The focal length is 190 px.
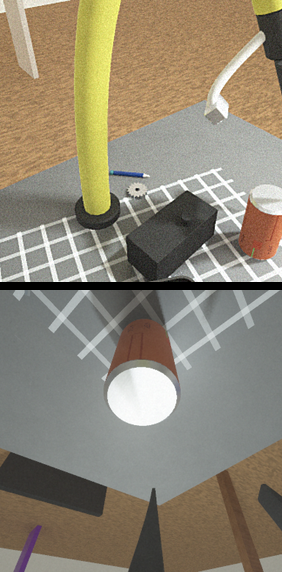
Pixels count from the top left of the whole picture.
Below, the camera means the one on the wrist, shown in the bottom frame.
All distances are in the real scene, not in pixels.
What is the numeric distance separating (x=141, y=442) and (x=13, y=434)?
245 millimetres

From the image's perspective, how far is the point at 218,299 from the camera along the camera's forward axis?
208 millimetres

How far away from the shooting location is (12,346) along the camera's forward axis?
256 mm

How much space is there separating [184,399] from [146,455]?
155mm

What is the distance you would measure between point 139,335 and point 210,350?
0.386 feet

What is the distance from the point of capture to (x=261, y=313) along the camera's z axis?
0.216 m

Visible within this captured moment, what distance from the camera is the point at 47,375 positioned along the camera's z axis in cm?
28.3

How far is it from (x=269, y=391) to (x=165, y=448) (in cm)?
20.5

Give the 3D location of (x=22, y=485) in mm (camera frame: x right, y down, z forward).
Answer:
(-836, 387, 1372)

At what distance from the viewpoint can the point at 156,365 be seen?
0.141 meters

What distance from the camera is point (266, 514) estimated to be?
2207 mm

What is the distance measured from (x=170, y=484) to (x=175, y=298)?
40.1 centimetres

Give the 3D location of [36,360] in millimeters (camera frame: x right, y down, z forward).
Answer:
(-145, -97, 268)

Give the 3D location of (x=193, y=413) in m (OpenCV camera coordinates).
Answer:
(0.091, -0.031, 0.322)

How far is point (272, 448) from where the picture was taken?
1394mm

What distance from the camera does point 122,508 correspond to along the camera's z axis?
2175 mm

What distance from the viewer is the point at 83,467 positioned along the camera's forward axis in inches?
17.41

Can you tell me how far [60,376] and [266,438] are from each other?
1.255ft
